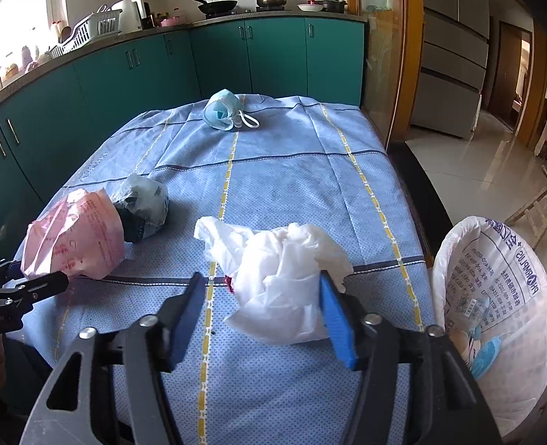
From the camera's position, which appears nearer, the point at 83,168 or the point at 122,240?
the point at 122,240

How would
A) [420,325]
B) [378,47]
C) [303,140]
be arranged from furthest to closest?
1. [378,47]
2. [303,140]
3. [420,325]

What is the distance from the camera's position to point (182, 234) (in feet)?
0.659

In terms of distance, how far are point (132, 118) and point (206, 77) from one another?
2.819 ft

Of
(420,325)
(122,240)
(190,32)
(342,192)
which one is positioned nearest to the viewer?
(420,325)

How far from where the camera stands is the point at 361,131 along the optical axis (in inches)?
12.54

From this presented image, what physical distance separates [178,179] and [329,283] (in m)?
0.229

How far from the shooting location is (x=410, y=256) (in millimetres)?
174

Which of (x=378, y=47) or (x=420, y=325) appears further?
(x=378, y=47)

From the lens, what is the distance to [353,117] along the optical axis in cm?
35.4

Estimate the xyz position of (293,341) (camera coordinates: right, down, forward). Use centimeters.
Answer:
(1.2, 6.8, 11.6)

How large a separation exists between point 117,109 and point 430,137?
6.516 feet

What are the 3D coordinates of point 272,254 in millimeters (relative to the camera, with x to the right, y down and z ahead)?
(-1, 16, 114)

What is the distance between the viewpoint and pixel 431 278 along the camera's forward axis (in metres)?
0.168

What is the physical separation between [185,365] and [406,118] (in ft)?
4.982

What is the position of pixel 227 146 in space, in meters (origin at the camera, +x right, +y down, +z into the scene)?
(-0.065, -0.108, 0.306)

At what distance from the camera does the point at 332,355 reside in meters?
0.128

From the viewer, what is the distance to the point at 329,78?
139.4 centimetres

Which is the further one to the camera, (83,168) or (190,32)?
(190,32)

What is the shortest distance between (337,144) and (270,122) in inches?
4.83

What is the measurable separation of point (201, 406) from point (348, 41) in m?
1.825

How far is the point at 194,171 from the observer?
26.9 cm

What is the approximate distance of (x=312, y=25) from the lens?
1095 millimetres
